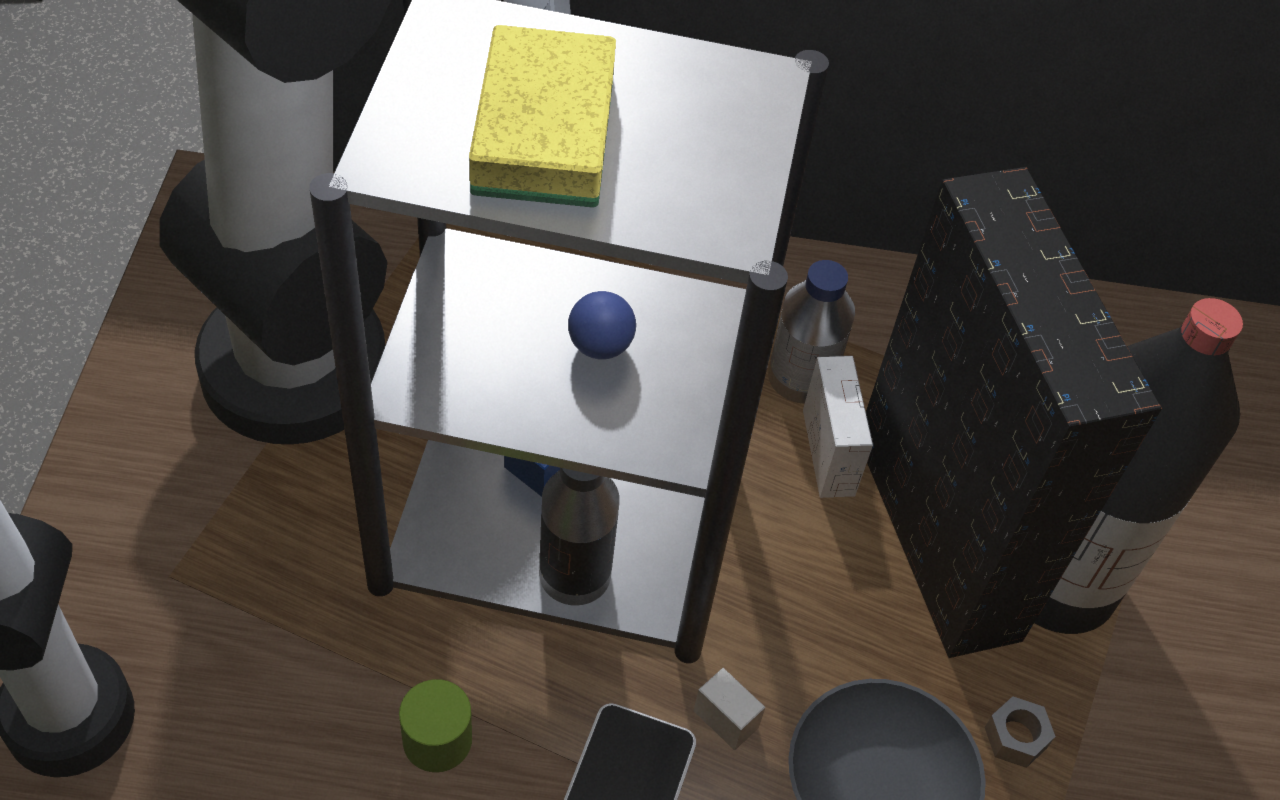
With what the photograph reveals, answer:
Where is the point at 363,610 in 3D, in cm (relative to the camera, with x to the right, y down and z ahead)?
(-19.6, 14.9, 108.6)

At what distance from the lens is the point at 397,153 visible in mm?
786

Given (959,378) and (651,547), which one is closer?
(959,378)

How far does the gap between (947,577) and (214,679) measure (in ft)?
1.675

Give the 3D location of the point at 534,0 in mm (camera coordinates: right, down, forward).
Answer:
(-80, -305, 1172)

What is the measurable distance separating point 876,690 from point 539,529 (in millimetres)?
268

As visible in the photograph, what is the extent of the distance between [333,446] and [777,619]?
359mm

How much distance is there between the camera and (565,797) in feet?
3.311

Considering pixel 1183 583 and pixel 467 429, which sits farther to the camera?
pixel 1183 583

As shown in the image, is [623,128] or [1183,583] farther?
[1183,583]

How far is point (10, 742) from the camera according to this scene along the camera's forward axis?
38.50 inches

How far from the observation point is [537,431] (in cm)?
93.3

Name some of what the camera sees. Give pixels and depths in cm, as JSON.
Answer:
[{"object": "cylinder", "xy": [436, 725], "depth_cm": 99.3}, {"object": "box", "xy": [837, 427], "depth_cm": 112.2}]

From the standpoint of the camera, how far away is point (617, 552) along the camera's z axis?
1.118 meters

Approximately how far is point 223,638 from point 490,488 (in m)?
0.218

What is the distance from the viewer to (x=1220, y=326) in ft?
2.912

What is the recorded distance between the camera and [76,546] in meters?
1.101

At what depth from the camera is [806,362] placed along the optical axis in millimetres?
1179
